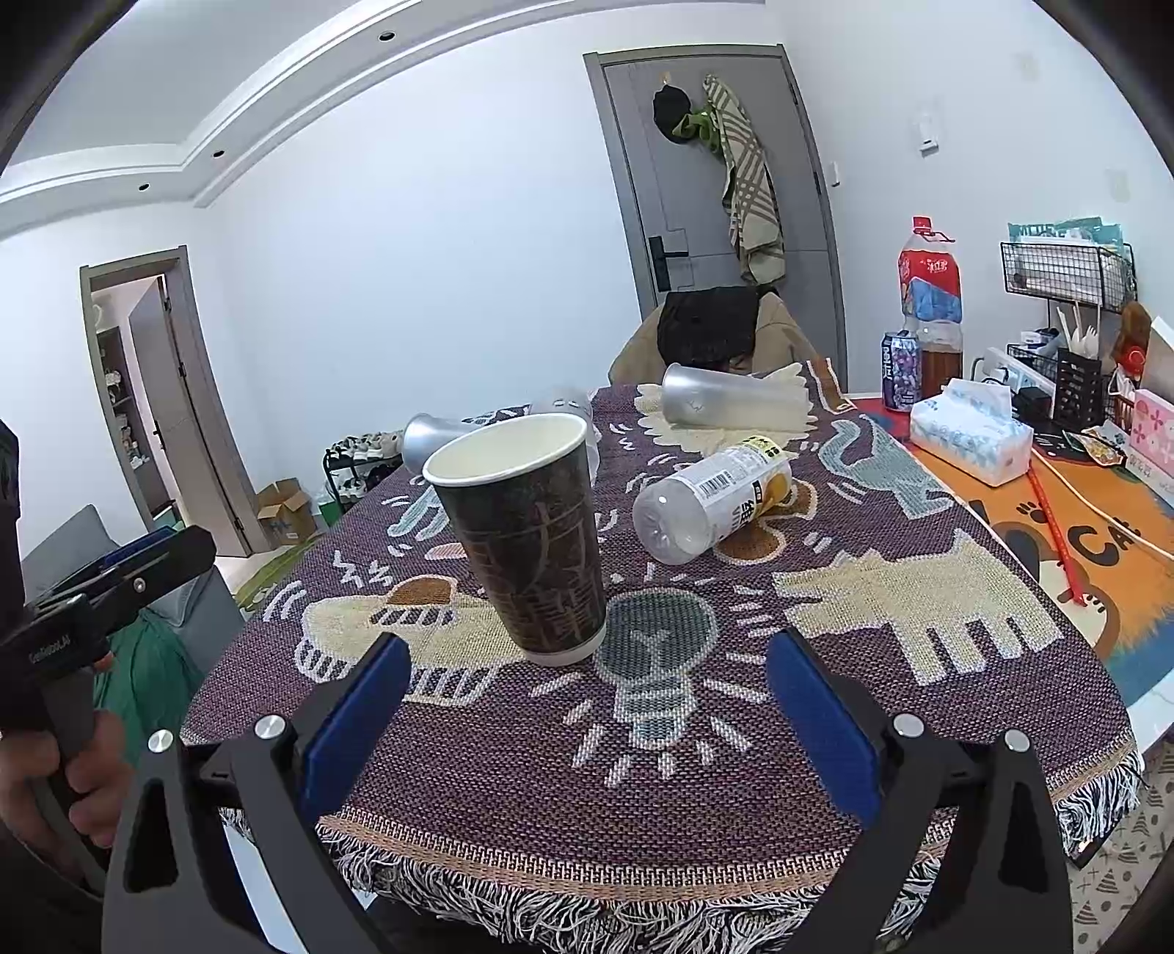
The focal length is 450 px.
Operator: Suppose the robot spins its wrist half a turn around the camera's viewing axis. Would the tissue pack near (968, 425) then appear left or right of the frosted cup near (695, 398)?
Robot: Left.
Operator: Along the camera's left-right direction, which way would the dark patterned cup near (511, 485) have to move to get farther from the tissue pack: left or right?
Robot: Left.
Operator: Would a coin placed midway between the dark patterned cup near (511, 485) and the large bottle near (695, 508) be on the right of the large bottle near (695, 508) in the photo?
Robot: No.
Operator: Is the sign of range_to(the dark patterned cup near (511, 485)) minus range_to(the tissue pack) negative or positive?
Robot: Negative.
Operator: Under the rule 'ignore the dark patterned cup near (511, 485) unless it is the farther of it and the frosted cup near (695, 398) from the lens', is the dark patterned cup near (511, 485) ignored?
Robot: Yes.
